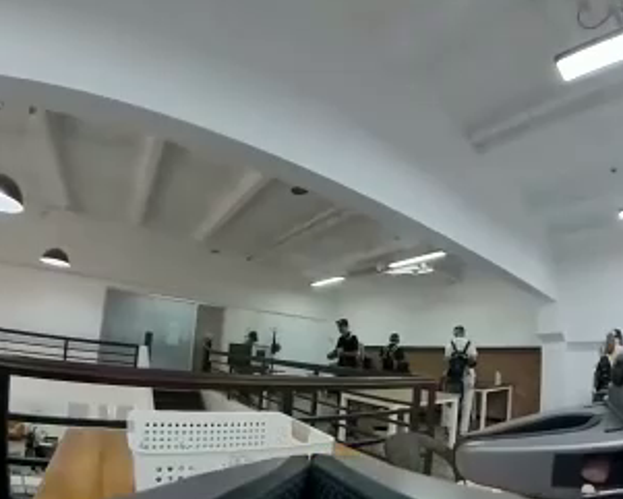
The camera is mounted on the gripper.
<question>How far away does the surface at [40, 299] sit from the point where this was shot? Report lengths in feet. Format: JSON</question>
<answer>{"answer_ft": 15.8}</answer>
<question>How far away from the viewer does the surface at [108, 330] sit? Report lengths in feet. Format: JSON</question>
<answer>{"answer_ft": 18.2}</answer>
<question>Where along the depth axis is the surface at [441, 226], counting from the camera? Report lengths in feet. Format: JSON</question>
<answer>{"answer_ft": 8.1}</answer>
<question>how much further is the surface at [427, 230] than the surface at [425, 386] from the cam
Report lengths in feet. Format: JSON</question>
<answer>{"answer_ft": 1.1}</answer>
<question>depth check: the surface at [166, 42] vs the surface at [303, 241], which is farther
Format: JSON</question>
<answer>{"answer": "surface at [303, 241]"}</answer>
